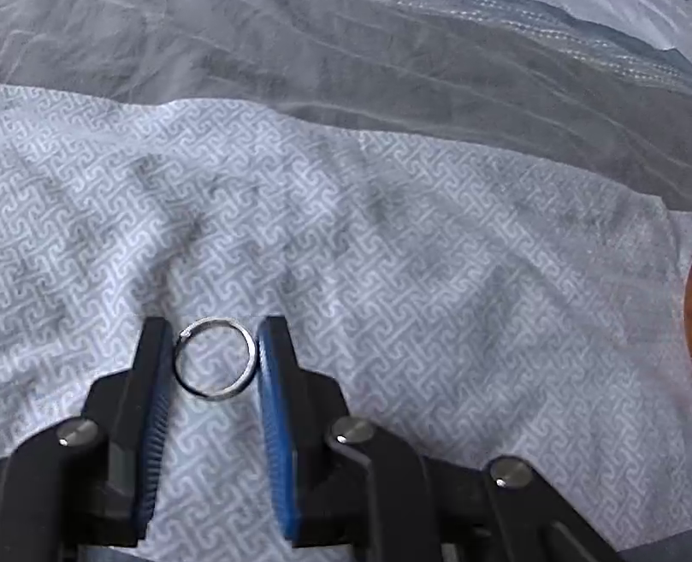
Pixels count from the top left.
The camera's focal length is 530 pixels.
Would the bed near column 138, row 46 be more than 100 mm from the camera in this shot? Return a boolean.
true
Can you tell me whether point column 32, row 162 or point column 547, row 163 is closer to the camera? Use a full sentence.
Of point column 32, row 162 and point column 547, row 163, the lower depth value goes to point column 32, row 162.
From where this photo was taken, how far away is point column 19, row 174, in mm? No need to be exact. Use a full sentence.
The camera depth at point column 19, row 174 is 167 mm.
what depth is point column 144, row 233 at
Use mm. No need to be exact. Use a full sentence.
The distance between the lens and point column 144, row 233 is 168 mm.
How far off is point column 136, row 318 from whoever took this picture, in mm? No need to be exact. Use a full sentence.
As far as I can tell, point column 136, row 318 is 152 mm from the camera.
Distance of point column 509, row 381 from camera < 400 mm? Return a boolean.
true
